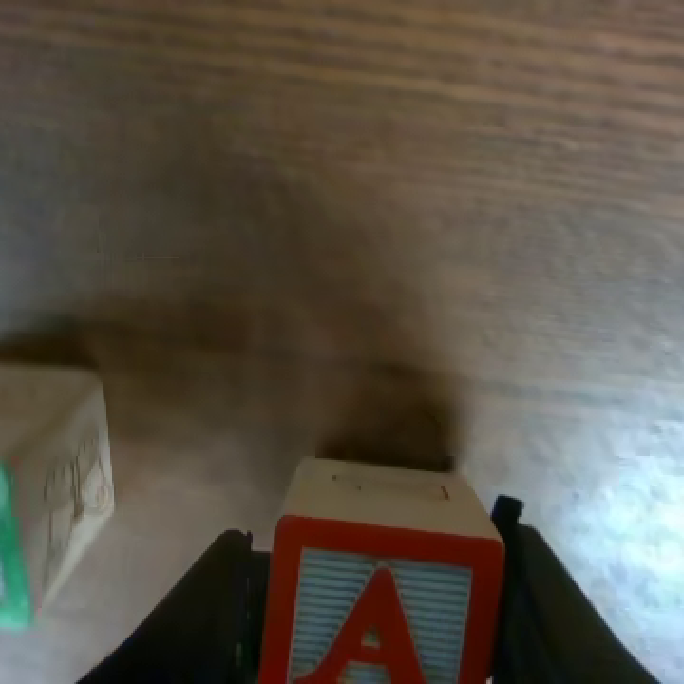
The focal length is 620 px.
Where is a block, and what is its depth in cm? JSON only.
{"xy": [386, 561], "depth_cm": 7.8}
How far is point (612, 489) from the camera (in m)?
0.112
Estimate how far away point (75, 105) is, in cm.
9.5
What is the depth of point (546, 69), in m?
0.089
